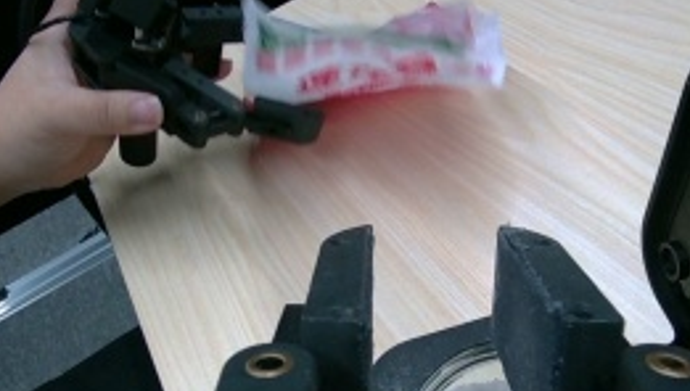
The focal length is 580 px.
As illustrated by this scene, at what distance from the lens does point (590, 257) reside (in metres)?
0.259

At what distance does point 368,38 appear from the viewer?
318 mm

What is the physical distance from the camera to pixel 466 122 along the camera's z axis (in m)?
0.350

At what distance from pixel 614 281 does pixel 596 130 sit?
0.102 meters

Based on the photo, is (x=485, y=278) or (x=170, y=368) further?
(x=170, y=368)

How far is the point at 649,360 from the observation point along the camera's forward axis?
0.221ft

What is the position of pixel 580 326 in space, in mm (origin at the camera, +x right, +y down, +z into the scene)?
(30, 17, 71)

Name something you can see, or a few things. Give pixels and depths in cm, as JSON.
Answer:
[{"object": "bag", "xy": [382, 56], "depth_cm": 31.5}]

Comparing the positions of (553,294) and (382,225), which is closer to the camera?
(553,294)

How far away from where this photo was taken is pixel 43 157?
0.324 m

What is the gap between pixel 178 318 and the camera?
1.022ft

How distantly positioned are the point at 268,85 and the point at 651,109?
211mm

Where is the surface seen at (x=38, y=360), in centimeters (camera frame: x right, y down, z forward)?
(-62.2, 33.8, 118.8)

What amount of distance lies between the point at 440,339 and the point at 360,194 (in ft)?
0.585

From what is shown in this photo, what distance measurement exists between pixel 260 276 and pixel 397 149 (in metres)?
0.113

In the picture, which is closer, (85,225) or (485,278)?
(485,278)

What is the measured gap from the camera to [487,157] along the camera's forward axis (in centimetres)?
32.4

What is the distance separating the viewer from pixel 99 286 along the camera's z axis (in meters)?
1.282
